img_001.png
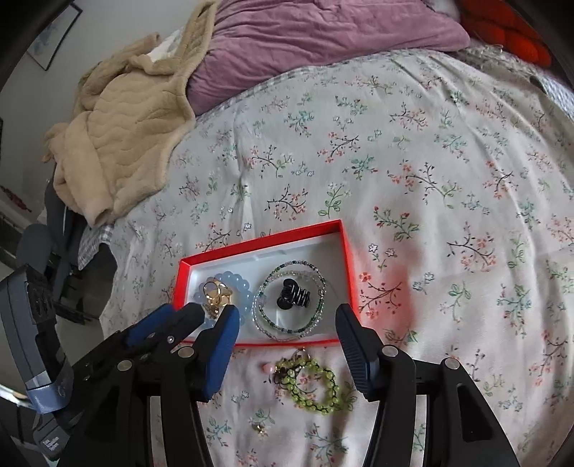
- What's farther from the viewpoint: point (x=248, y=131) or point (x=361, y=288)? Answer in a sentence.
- Comparing point (x=361, y=288) and point (x=248, y=131), the more distant object is point (x=248, y=131).
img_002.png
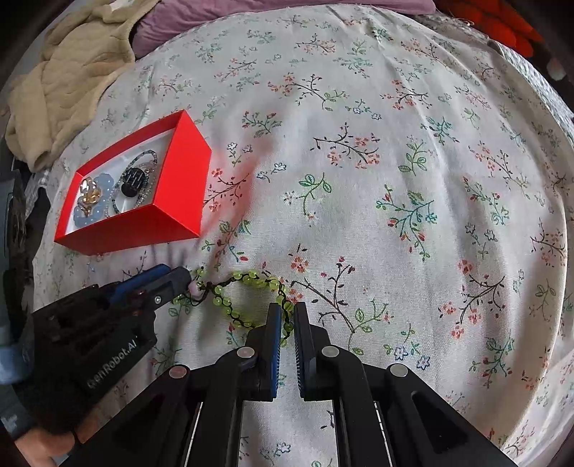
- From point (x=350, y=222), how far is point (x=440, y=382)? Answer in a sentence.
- A string stretched from point (x=350, y=222) to point (x=440, y=382) would measure 12.5 cm.
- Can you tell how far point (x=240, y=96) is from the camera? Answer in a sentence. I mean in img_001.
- Seen from the camera, point (x=240, y=96) lies at a depth of 39.3 cm.
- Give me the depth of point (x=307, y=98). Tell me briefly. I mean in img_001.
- The distance from the camera to point (x=307, y=98) is 29.2 cm.
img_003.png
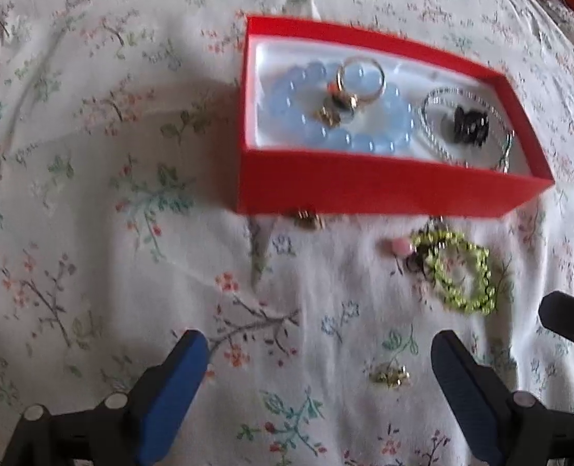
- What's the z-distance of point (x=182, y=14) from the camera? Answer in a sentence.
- In this image, the depth of point (x=182, y=14) is roughly 19.5 cm.
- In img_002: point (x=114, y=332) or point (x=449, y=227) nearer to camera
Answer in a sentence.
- Of the two, point (x=114, y=332) and point (x=449, y=227), the one nearest the camera is point (x=114, y=332).
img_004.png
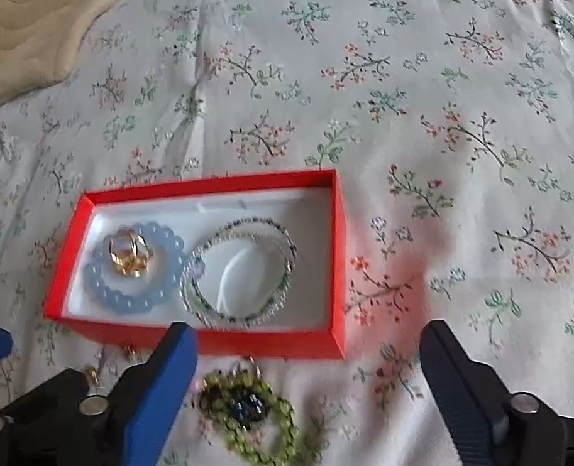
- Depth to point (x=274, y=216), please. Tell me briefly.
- The z-distance from the camera to point (x=274, y=216) is 22.2 cm.
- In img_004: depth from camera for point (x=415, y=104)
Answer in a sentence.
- From where the picture was taken, point (x=415, y=104) is about 27.4 cm away.
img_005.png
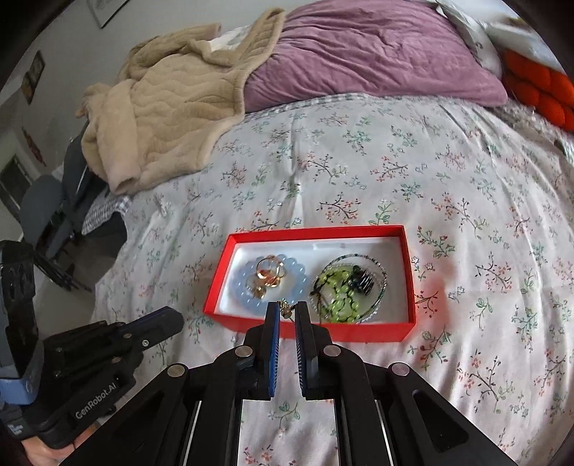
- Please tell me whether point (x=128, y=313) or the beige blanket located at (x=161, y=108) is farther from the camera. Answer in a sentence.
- Comparing point (x=128, y=313) with the beige blanket located at (x=161, y=108), the object at greater depth is the beige blanket located at (x=161, y=108).
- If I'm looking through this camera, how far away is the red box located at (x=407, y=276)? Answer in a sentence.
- The depth of the red box located at (x=407, y=276) is 15.9 cm.
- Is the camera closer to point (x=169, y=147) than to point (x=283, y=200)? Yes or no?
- No.
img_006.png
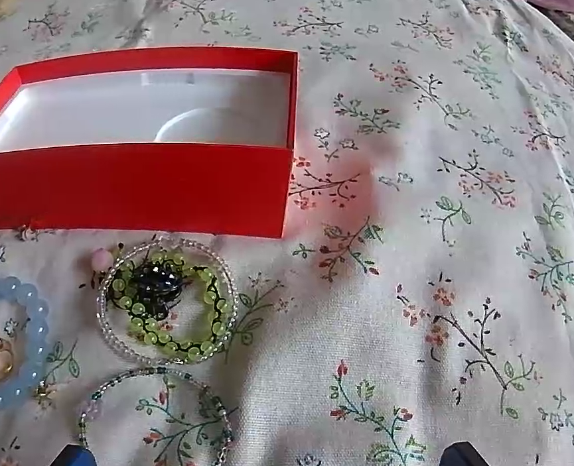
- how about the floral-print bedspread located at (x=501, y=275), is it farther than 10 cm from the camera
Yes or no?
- Yes.
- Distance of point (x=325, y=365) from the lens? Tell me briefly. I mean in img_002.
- Point (x=325, y=365) is at a depth of 7.4 cm.
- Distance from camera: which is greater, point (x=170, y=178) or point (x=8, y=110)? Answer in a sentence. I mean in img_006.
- As for point (x=170, y=178) and point (x=8, y=110), the farther away is point (x=8, y=110).
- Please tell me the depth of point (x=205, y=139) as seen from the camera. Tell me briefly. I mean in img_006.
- Point (x=205, y=139) sits 19.8 cm from the camera.
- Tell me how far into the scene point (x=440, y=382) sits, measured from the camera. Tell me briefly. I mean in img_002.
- Looking through the camera, point (x=440, y=382) is about 9.9 cm away.
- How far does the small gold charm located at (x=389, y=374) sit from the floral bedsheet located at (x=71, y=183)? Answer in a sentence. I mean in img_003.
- The floral bedsheet located at (x=71, y=183) and the small gold charm located at (x=389, y=374) sit about 20.1 cm from each other.
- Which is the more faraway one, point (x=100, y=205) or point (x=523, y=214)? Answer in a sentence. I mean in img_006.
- Between point (x=100, y=205) and point (x=523, y=214), the object deeper in the scene is point (x=523, y=214).
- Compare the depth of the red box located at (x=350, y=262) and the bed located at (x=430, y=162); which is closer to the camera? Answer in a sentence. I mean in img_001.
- When the red box located at (x=350, y=262) and the bed located at (x=430, y=162) are compared by distance to the camera, the closer is the red box.
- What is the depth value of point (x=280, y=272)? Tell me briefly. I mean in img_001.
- Point (x=280, y=272) has a depth from the camera of 19.5 cm.
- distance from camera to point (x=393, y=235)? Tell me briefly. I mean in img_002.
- The camera sees point (x=393, y=235) at a depth of 13.3 cm.
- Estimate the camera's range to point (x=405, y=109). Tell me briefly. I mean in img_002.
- Looking through the camera, point (x=405, y=109) is about 15.7 cm away.
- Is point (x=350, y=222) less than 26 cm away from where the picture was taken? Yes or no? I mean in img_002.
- Yes.
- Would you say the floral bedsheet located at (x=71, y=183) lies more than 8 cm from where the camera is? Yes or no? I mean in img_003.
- Yes.
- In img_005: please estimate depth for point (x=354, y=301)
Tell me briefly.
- Point (x=354, y=301) has a depth from the camera of 16.6 cm.
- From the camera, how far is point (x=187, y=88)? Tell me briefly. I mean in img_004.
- Measured from the camera, point (x=187, y=88) is 34.9 cm away.
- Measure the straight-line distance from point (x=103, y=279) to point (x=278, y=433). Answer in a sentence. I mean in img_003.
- In the real scene, point (x=103, y=279) and point (x=278, y=433) are separated by 10.9 cm, point to point.
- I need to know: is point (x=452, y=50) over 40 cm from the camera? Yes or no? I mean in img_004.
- No.
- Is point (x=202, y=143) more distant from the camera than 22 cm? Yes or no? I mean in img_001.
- Yes.
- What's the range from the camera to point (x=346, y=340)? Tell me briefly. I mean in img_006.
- The image puts point (x=346, y=340) at a depth of 16.9 cm.
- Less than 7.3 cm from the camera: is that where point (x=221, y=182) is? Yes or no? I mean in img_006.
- No.
